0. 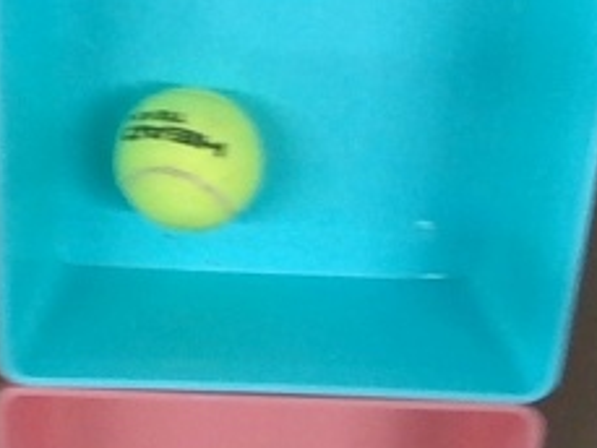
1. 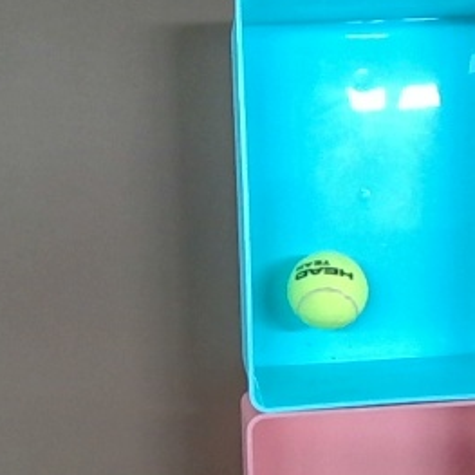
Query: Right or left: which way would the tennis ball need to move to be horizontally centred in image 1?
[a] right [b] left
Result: b
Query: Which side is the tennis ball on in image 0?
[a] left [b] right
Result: a
